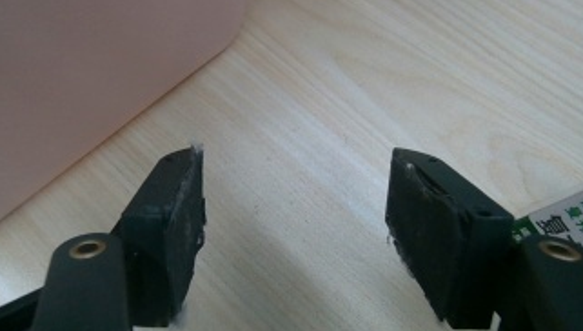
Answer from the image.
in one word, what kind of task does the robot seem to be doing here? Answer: manipulation
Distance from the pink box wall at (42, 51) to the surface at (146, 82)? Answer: 4.5 centimeters
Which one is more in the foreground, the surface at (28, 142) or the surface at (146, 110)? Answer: the surface at (28, 142)
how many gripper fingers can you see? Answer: there are two gripper fingers in view.
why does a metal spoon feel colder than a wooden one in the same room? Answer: metal conducts heat away from your hand faster than wood does.
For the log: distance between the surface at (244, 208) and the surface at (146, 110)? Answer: 5.7 centimeters
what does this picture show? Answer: two black gripper fingers are open over a light wood-grain surface, with something flat and pink at the upper left and part of a green and white printed item at the right edge.
